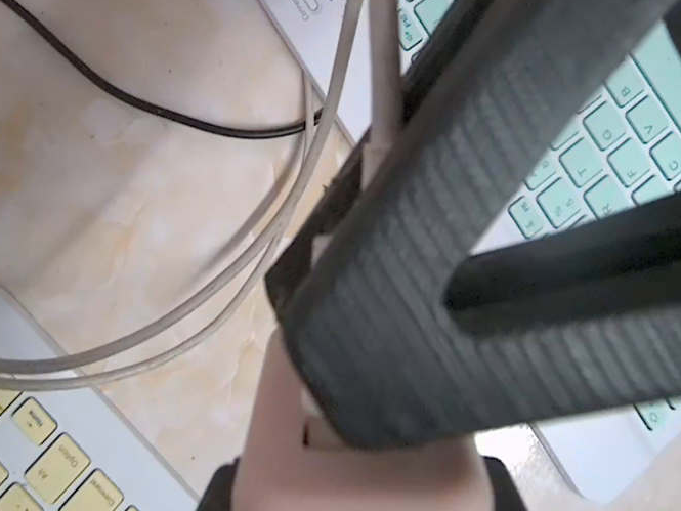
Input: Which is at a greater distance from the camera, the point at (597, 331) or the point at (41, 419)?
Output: the point at (41, 419)
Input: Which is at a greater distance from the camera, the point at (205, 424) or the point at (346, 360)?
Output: the point at (205, 424)
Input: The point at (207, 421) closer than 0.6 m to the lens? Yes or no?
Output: yes
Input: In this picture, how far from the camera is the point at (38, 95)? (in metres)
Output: about 0.253 m
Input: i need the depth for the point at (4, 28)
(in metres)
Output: about 0.250 m
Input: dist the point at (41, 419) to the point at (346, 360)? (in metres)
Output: about 0.223 m
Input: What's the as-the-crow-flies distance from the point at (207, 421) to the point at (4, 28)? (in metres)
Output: about 0.157 m
